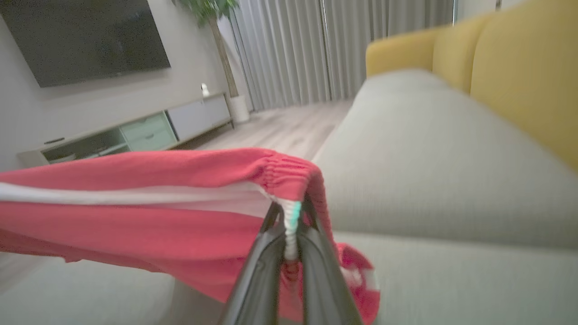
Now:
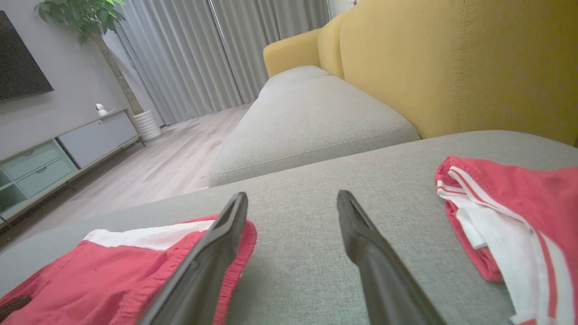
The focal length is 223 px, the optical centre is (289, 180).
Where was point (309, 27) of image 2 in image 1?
[425, 24]
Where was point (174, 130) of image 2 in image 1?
[262, 117]
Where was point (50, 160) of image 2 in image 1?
[158, 129]
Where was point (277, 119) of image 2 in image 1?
[391, 146]
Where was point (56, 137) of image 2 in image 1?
[165, 110]
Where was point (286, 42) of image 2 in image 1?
[396, 40]
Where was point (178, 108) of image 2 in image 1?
[268, 96]
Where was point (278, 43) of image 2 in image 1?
[386, 40]
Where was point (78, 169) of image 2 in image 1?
[177, 141]
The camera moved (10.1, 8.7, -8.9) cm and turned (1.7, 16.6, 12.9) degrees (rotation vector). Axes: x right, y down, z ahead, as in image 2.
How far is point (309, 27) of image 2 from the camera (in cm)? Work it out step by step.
Match in image 1: (425, 24)
Lens distortion: too large to triangulate
Depth ≈ 302.6 cm
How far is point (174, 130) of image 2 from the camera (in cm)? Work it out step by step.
Match in image 1: (262, 117)
Lens distortion: small
Corrected for the turn = (262, 117) rotated by (-1.7, -16.6, -12.9) degrees = (179, 135)
Disparity in x = 179 - 174 = 5 px, too small to triangulate
Depth ≈ 313.0 cm
